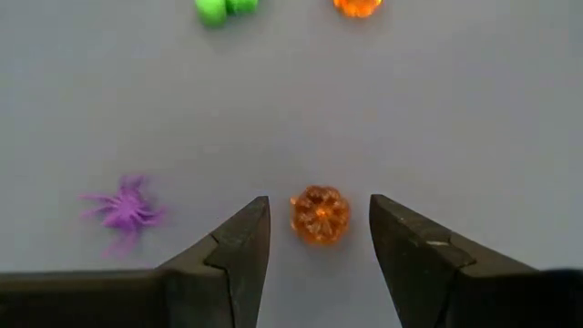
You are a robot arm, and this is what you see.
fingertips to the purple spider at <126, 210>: 3 in.
